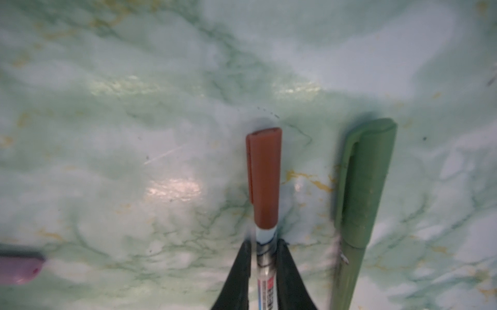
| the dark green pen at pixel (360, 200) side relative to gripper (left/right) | Right |
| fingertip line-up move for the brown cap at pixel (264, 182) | Right by 0 centimeters and up by 5 centimeters |
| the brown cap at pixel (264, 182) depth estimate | 7 centimeters |
